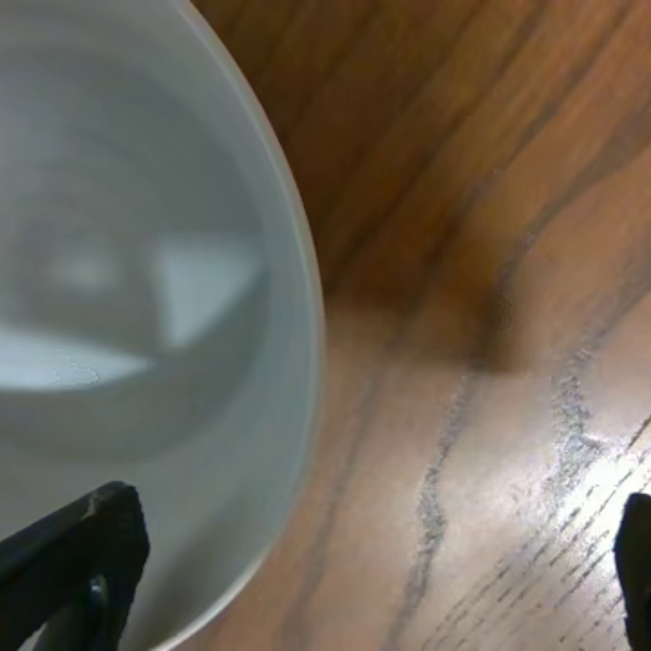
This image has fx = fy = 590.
Q1. The gripper should point straight at the grey bowl at (37, 272). How far must it move in each in-plane direction, in metres? Format: JSON Count right and up as positive.
A1. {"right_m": -0.071, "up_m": 0.030}

Q2. Tell me how much farther the gripper must advance to line up with the grey bowl at (37, 272). Report lengths in metres. Format: JSON
A2. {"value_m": 0.044}

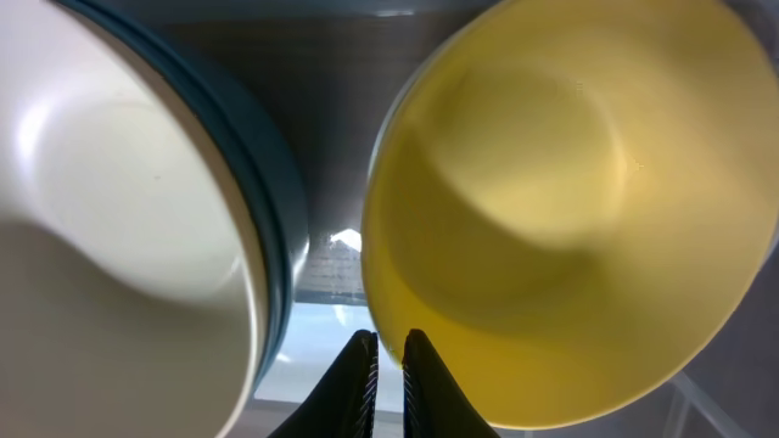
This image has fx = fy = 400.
Q3. The gripper should point straight at the small yellow plastic bowl at (560, 208). How far must it move in each in-plane direction, in metres? Format: JSON Use signs: + is right and up.
A3. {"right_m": 0.067, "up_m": 0.011}

Q4. Tell me how much farther the gripper must advance to line up with the small yellow plastic bowl at (560, 208). Report lengths in metres. Format: JSON
A4. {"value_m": 0.068}

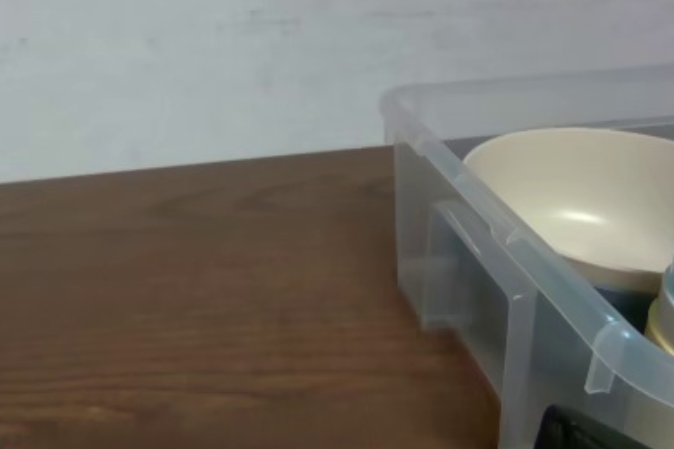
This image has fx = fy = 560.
Q5. Tell me how much farther the gripper must advance to line up with the cream bowl at (614, 213). Report lengths in metres. Format: JSON
A5. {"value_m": 0.273}

